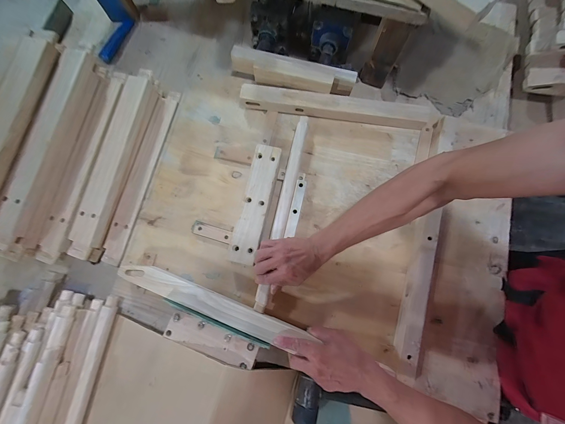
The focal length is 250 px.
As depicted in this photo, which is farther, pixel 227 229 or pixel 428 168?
pixel 227 229

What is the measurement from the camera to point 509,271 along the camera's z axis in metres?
0.51

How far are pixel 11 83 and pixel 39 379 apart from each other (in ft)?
1.75

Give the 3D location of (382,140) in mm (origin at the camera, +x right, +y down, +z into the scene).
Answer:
(236, -167, 580)

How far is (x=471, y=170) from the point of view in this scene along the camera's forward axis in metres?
0.31

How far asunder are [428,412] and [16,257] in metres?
0.75

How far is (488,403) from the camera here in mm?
461

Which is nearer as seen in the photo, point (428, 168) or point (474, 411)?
point (428, 168)

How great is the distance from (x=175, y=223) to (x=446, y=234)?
594 millimetres

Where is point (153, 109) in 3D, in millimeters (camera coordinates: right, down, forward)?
(-300, -239, 572)

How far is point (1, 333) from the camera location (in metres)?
0.43

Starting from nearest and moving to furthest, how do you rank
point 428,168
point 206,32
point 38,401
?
1. point 428,168
2. point 38,401
3. point 206,32

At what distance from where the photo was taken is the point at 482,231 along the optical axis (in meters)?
0.53

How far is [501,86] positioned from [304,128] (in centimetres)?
55.1

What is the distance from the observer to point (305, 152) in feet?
1.89

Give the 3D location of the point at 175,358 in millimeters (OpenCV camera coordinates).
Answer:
(-191, 262, 439)

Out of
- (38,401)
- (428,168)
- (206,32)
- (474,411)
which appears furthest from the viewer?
(206,32)

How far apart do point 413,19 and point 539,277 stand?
1.788ft

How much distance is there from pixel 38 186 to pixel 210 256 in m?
0.34

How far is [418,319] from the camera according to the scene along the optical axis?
0.47m

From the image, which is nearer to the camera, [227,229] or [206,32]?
[227,229]

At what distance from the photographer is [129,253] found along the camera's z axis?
1.745 ft

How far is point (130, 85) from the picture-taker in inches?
21.34
